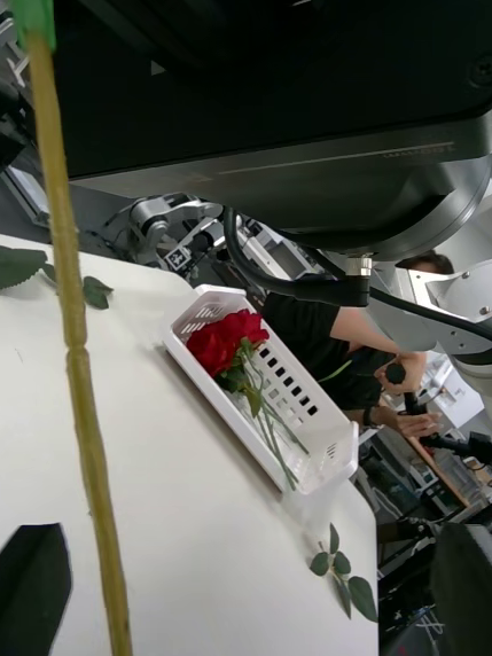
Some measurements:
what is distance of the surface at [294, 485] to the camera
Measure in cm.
64.9
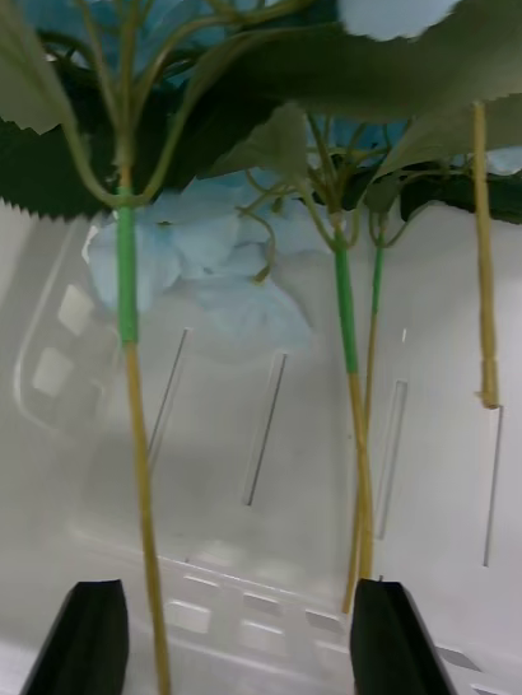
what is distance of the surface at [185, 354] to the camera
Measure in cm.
24.9
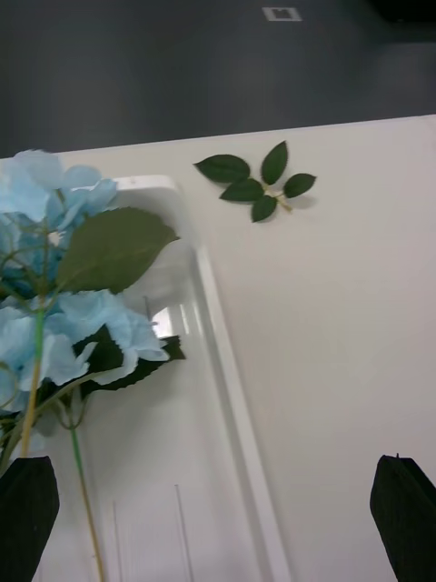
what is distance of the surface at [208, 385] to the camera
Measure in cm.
33.8
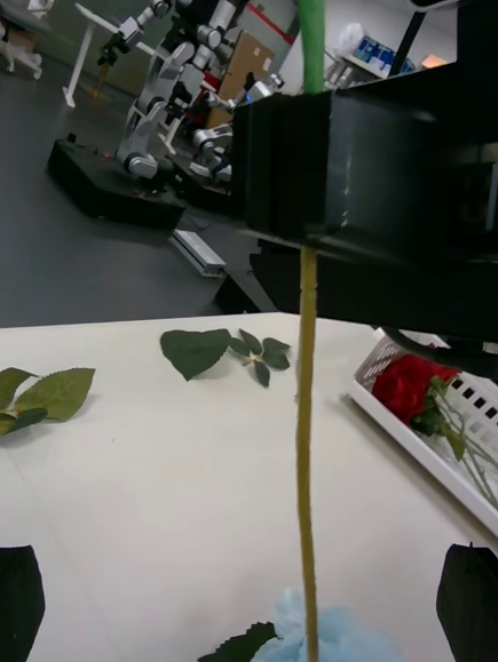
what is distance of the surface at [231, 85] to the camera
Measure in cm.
579.1
